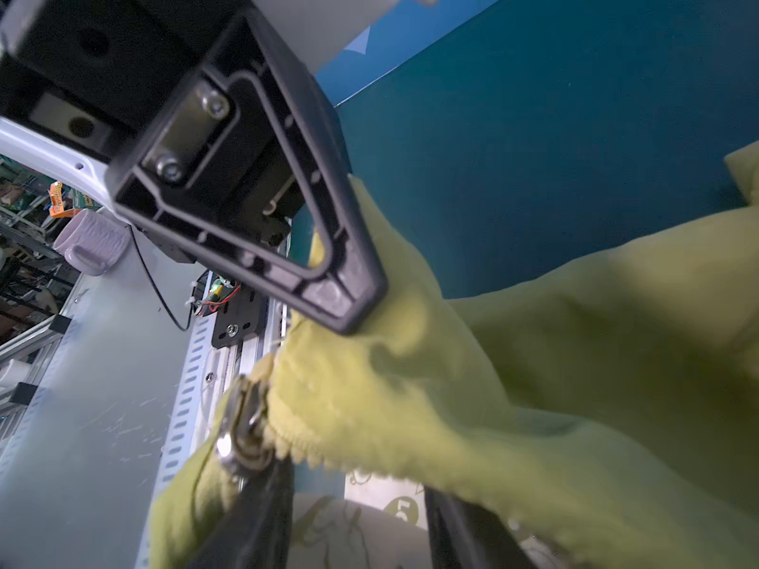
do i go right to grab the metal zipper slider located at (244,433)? no
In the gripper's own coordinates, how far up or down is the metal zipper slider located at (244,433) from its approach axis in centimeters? 2.3 up
